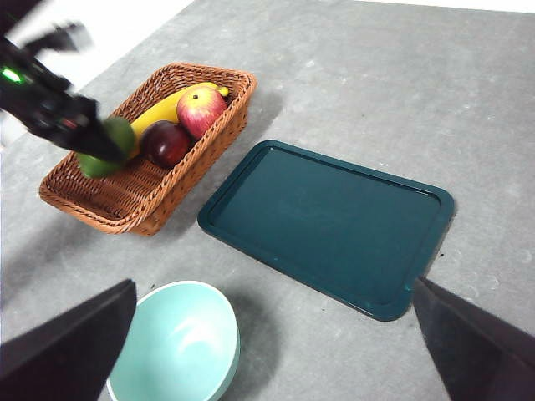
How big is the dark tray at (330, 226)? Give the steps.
Physical span ≈ 26.7 cm
Opposite edges: (235, 167), (430, 265)
Span in the image = √((430 - 235)² + (265 - 167)²) = 218 px
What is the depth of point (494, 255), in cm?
36.0
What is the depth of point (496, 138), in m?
0.44
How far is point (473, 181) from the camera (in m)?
0.41
